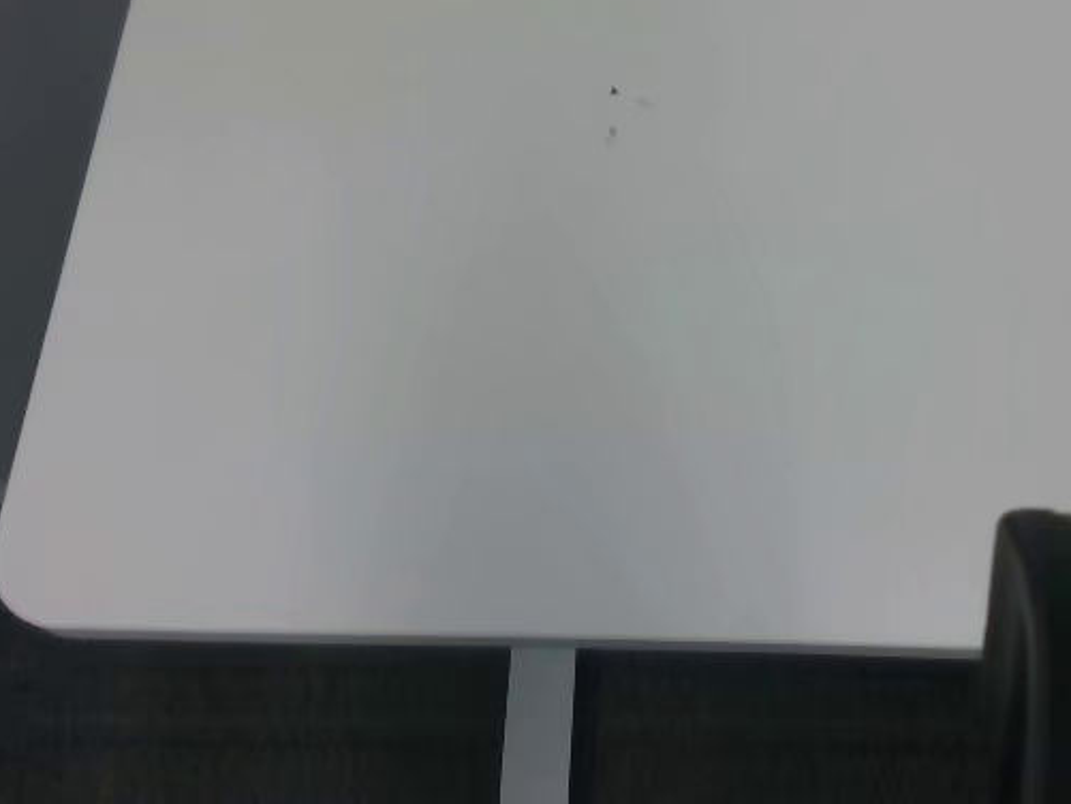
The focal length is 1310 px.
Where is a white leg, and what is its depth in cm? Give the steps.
Position in the image: (539, 713)
Endpoints: (505, 724), (572, 727)
Apparent span = √((572 - 505)² + (727 - 724)²) = 67 px
Physical span ≈ 6.1 cm
Depth = focal length · physical span / apparent span = 1310 · 6.1 / 67 = 119.3 cm
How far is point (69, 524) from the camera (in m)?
0.481
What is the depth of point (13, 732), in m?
1.241
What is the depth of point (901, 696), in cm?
124.7
